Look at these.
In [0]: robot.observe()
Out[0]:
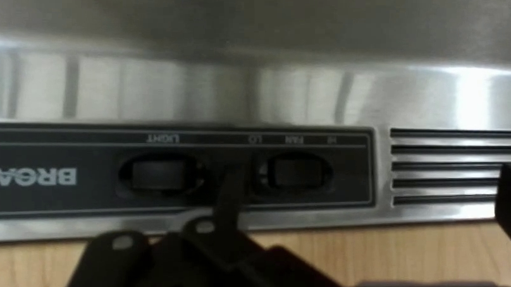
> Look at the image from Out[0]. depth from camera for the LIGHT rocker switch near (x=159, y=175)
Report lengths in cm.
15.4 centimeters
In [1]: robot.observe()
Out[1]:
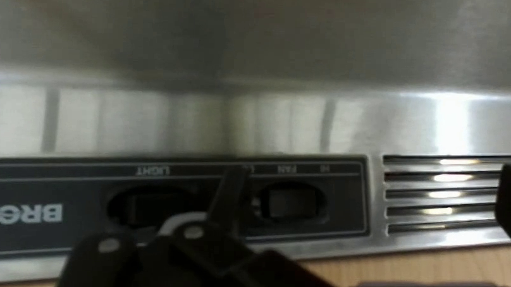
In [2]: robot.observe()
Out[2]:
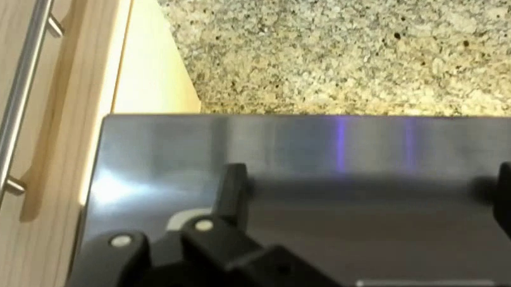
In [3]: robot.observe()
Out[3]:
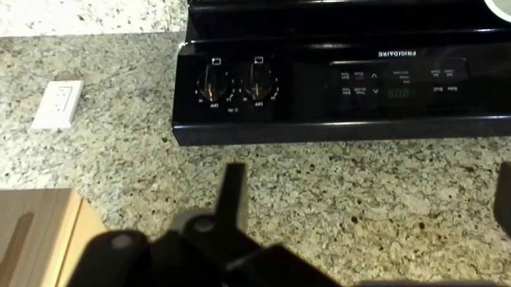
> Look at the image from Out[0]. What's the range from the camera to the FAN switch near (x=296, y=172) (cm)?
16.2 centimeters
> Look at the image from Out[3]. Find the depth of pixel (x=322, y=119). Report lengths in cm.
76.6 centimeters
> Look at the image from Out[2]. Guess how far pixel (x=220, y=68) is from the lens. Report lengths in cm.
70.9 centimeters
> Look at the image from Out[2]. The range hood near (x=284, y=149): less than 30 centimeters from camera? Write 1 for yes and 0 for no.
1
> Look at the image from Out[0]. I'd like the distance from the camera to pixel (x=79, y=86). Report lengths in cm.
15.3 centimeters
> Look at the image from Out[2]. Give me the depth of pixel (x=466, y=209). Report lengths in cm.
16.5 centimeters
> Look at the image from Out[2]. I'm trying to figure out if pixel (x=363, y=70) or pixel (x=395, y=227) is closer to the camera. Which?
pixel (x=395, y=227)
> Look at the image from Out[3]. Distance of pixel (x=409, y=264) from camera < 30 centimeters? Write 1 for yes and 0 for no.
0
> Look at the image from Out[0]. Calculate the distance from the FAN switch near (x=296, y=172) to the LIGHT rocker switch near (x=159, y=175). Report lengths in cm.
4.6 centimeters
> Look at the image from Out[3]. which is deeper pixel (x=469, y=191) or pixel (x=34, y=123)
pixel (x=34, y=123)
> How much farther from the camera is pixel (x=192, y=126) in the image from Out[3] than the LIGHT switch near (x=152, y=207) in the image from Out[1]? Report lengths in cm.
62.3 centimeters
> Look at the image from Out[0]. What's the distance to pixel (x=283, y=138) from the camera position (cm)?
16.6 centimeters
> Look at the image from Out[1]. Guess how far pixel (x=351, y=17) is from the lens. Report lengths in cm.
13.5 centimeters
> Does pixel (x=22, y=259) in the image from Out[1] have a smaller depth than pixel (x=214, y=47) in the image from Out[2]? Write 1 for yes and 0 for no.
1
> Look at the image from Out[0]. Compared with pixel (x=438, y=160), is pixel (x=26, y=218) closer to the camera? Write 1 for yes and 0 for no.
1
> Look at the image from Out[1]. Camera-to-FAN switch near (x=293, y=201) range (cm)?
16.0 centimeters
